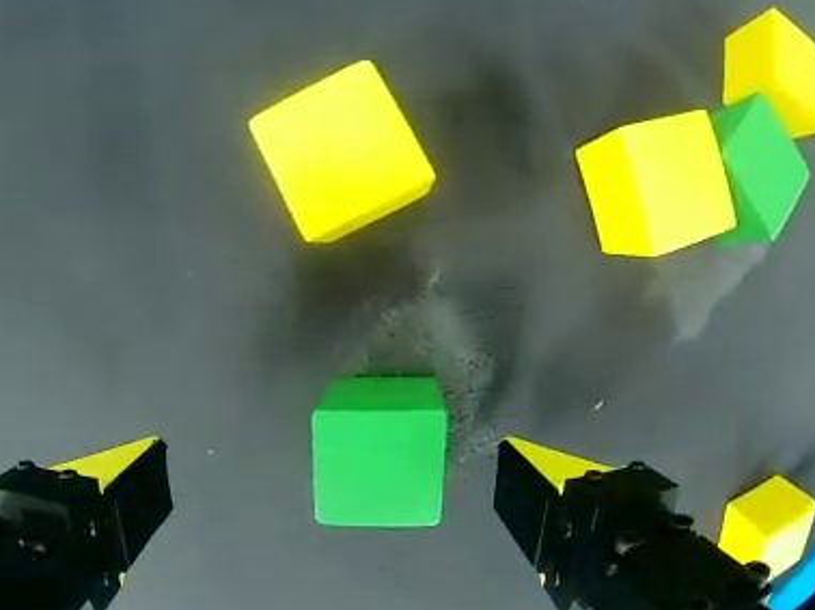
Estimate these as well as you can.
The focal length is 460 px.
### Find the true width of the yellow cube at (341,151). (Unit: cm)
approx. 3.0 cm

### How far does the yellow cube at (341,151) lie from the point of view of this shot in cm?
approx. 8.9 cm

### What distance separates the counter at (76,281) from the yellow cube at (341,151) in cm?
approx. 10.1 cm

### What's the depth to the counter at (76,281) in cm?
approx. 13.1 cm

